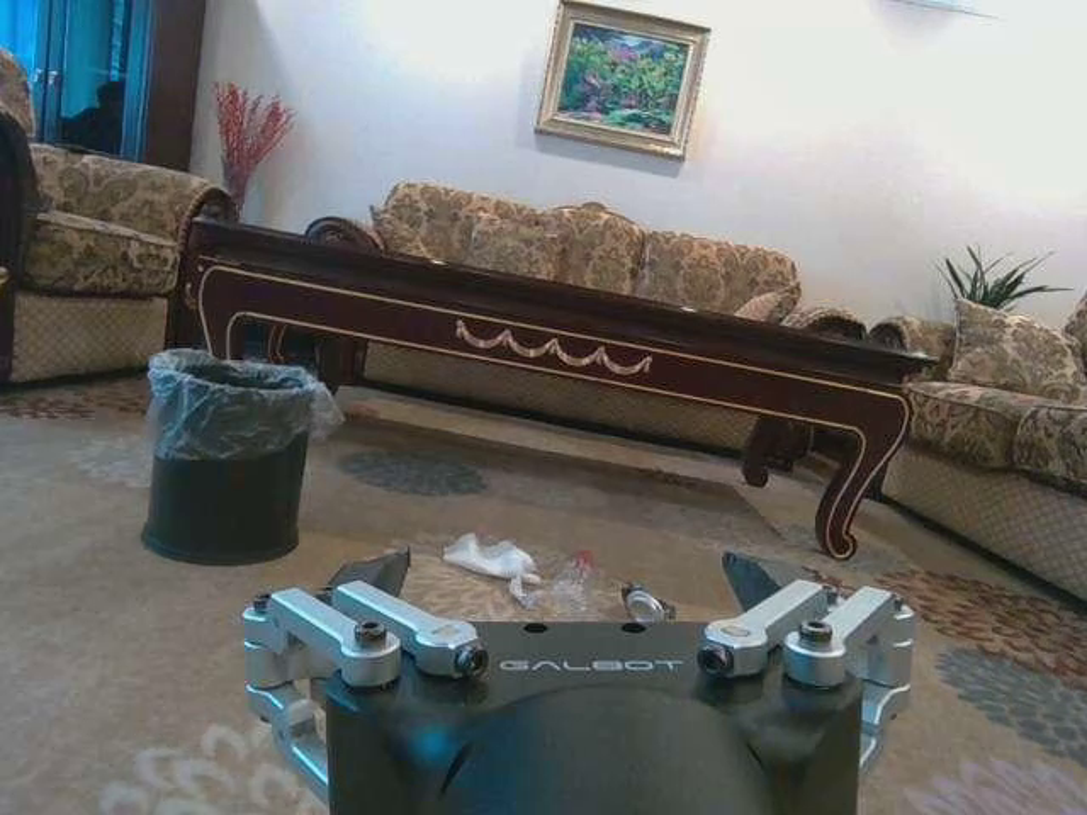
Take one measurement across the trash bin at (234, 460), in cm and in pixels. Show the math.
True size ≈ 32.6 cm
Opposite edges: (218, 562), (250, 363)
Size in the image = √((250 - 218)² + (562 - 363)²) = 202 px
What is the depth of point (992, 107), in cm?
337.0
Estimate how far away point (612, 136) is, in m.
3.473
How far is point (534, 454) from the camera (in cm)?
211.2
